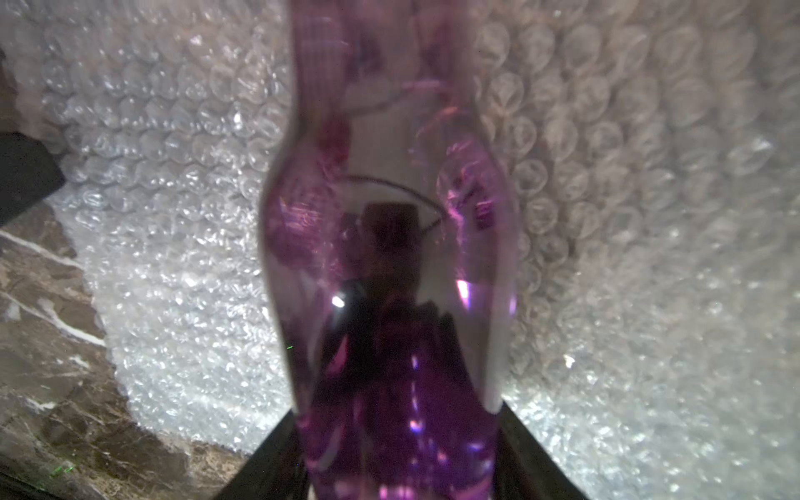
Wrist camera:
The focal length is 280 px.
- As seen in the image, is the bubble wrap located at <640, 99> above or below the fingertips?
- The bubble wrap located at <640, 99> appears above the fingertips in the image.
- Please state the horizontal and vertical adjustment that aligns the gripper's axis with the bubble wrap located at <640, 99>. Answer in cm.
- The gripper should go 5.9 cm right and 8.8 cm up.
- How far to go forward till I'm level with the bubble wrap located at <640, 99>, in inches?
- Around 0.6 in forward.
